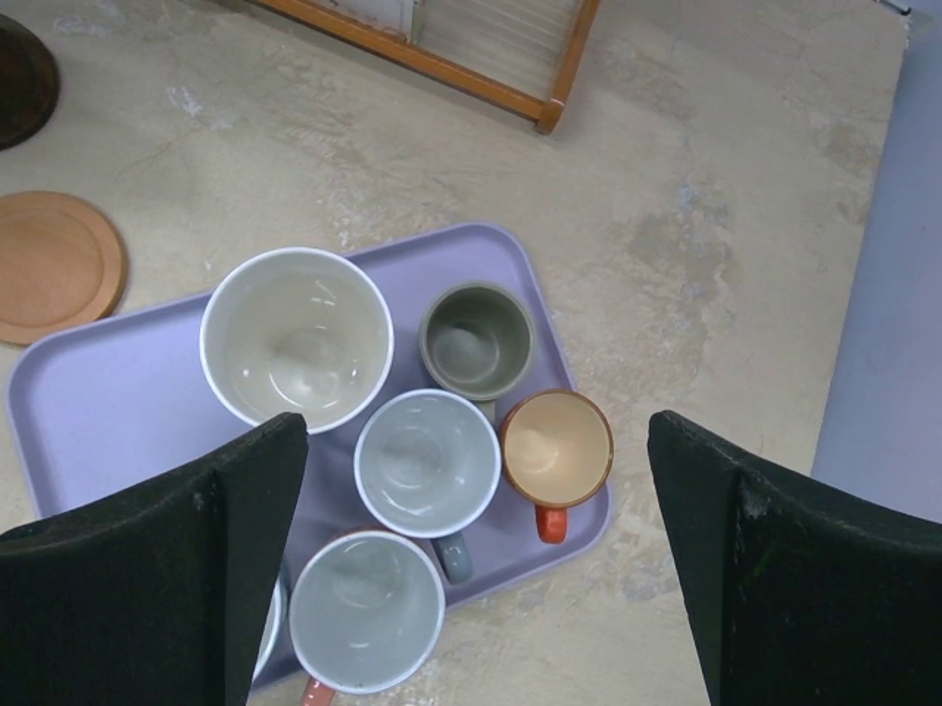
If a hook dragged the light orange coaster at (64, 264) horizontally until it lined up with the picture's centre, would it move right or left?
right
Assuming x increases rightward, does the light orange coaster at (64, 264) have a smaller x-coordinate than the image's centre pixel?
yes
